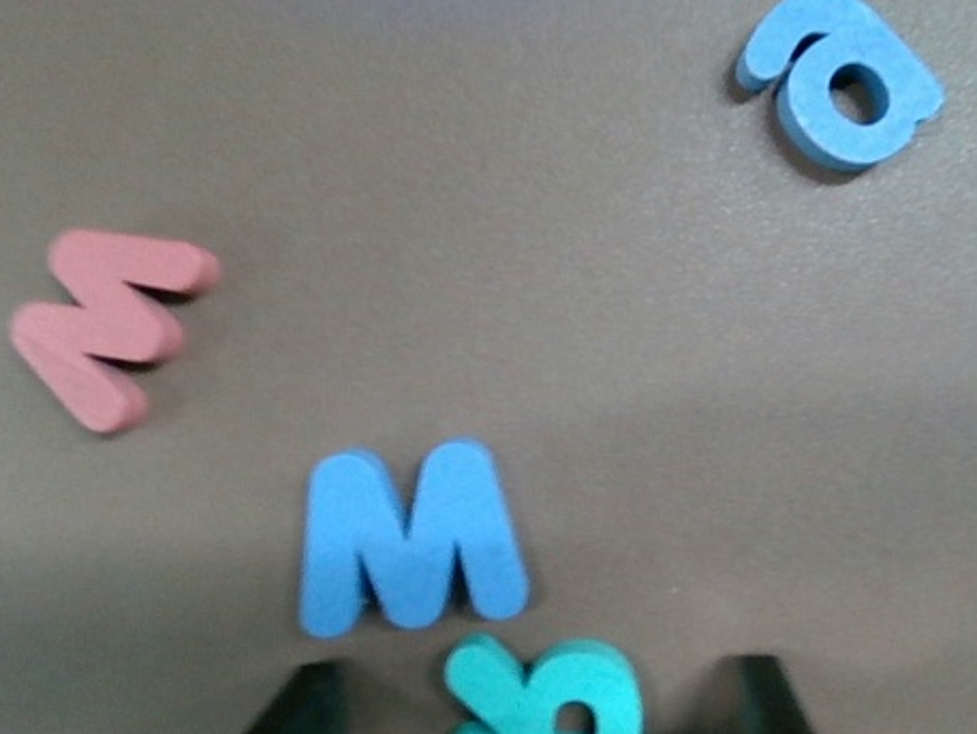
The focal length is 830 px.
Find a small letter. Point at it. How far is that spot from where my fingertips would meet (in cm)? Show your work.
Where the fingertips would meet: pixel (542, 679), depth: about 16.4 cm
Small letter: pixel (841, 78), depth: about 14.9 cm
Forward = object depth - fingertip depth = 14.9 - 16.4 = -1.5 cm
Right of the fingertips: about 5.5 cm
Down from the fingertips: about -11.4 cm
Total distance = sqrt(forward^2 + right^2 + down^2) = sqrt((-1.5)^2 + 5.5^2 + (-11.4)^2) = 12.7 cm
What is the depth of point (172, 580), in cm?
14.9
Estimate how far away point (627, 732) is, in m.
0.14
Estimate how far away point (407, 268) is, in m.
0.15
